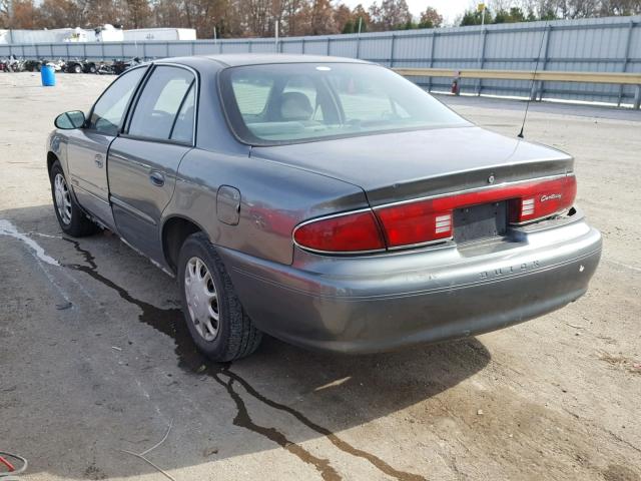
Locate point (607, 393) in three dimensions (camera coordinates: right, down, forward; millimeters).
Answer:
(1447, 770, 3016)

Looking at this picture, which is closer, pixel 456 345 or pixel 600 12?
pixel 456 345

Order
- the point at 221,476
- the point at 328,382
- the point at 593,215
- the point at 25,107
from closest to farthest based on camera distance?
the point at 221,476 < the point at 328,382 < the point at 593,215 < the point at 25,107

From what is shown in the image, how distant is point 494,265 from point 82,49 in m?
71.1

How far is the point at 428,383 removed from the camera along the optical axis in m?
3.10

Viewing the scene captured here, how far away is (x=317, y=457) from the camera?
8.30 ft

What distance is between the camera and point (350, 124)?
134 inches

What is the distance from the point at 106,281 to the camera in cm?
453

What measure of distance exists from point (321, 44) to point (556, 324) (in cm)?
3826

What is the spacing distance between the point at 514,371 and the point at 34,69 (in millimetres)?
58974

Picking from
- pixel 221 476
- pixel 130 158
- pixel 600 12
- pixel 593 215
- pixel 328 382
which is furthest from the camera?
pixel 600 12

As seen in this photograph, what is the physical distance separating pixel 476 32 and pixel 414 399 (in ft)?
97.3

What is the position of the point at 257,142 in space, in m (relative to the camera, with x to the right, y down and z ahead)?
(-0.32, -0.50, 3.04)

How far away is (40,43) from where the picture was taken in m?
70.8

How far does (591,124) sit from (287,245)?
49.6ft

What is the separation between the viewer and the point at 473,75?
88.1 ft

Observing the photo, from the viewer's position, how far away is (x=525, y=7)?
59875mm

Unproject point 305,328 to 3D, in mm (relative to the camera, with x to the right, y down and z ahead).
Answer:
(-62, 375, 2559)

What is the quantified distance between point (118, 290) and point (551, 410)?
3012 mm

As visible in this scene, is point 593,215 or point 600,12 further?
point 600,12

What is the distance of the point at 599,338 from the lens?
362 centimetres

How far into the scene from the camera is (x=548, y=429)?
2.72 meters
